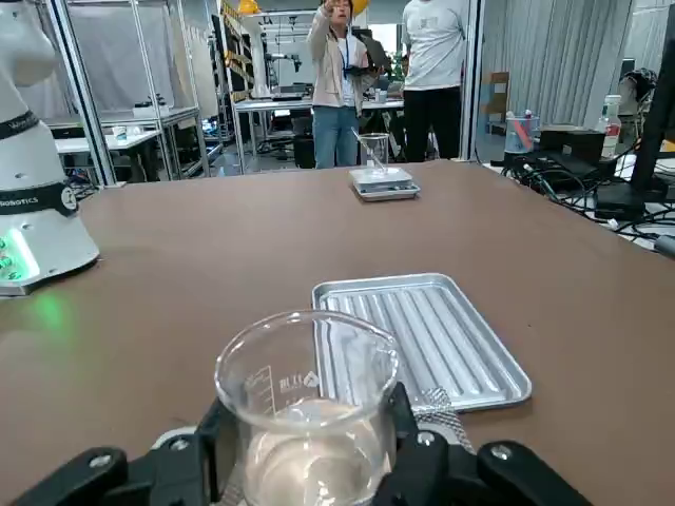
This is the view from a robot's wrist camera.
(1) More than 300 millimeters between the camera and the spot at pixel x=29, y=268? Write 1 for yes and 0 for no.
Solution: 1
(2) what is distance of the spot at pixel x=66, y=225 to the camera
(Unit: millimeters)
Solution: 652 millimeters or so.
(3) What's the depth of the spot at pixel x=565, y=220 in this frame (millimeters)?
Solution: Looks like 804 millimeters.
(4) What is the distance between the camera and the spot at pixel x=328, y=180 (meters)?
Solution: Roughly 1.18 meters.
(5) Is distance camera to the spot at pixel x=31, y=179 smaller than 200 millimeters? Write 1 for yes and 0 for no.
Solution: 0
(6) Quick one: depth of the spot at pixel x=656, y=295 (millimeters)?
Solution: The camera is 535 millimeters from the spot at pixel x=656, y=295.
